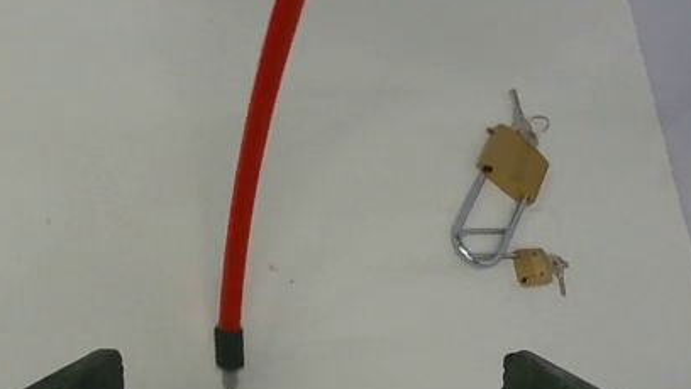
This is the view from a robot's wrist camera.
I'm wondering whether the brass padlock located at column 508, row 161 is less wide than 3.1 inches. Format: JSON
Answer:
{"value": true}
